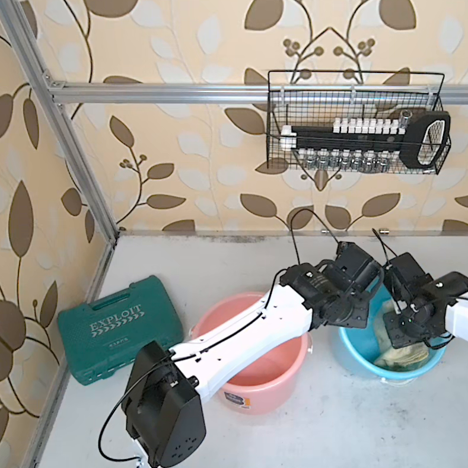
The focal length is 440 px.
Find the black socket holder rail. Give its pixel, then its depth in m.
(372, 144), 0.871 m
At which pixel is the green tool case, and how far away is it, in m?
(101, 337), 0.962 m
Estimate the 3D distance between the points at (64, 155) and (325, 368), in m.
0.788
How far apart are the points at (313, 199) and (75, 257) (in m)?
0.619
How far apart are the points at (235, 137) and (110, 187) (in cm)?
38.2
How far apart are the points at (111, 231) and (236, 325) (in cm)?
86.0
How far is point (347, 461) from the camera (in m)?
0.843
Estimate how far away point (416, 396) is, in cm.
92.5
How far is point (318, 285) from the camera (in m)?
0.578
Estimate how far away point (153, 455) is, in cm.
50.1
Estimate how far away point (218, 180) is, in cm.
112.6
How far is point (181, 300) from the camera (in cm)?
108.3
